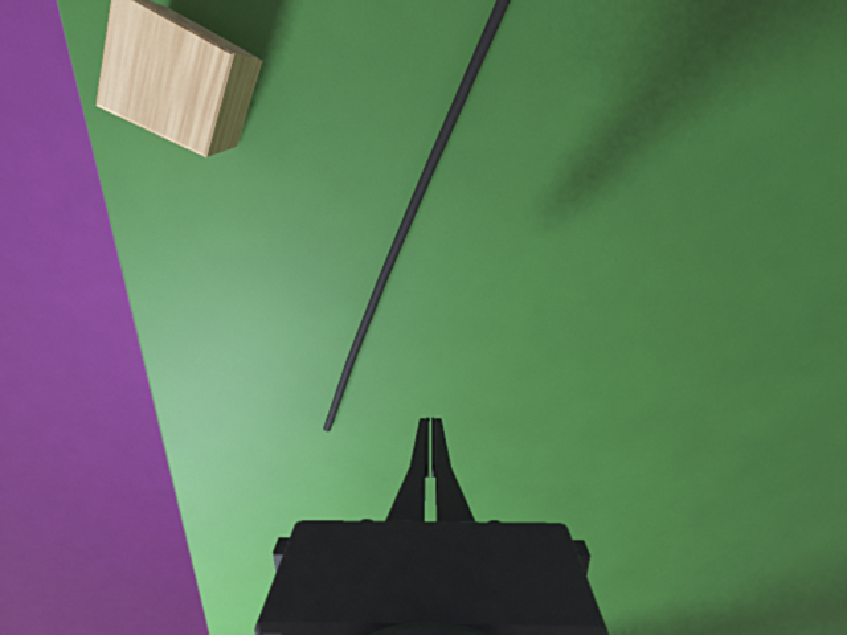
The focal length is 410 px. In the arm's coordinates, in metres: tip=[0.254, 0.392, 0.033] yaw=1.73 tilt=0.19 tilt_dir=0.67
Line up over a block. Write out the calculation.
Block: pixel (175, 77)
Spot straight below the gripper: (418, 328)
Error right in the image ≈ -0.086 m
Error up in the image ≈ 0.132 m
Image right, in the arm's axes = (cos(yaw), sin(yaw)) = (cos(1.73), sin(1.73)) = (-0.159, 0.987)
Image up, in the arm's axes = (-sin(yaw), cos(yaw)) = (-0.987, -0.159)
Move = error right × image right + error up × image up = -0.086 × (-0.159, 0.987) + 0.132 × (-0.987, -0.159) = (-0.117, -0.106) m
Target = tip + move = (0.254, 0.392) + (-0.117, -0.106) = (0.137, 0.286) m
Distance to move = √((-0.117)² + (-0.106)²) = 0.158 m
Lined up to begin with (within 0.02 m)? 0.158 ≥ 0.02, so no
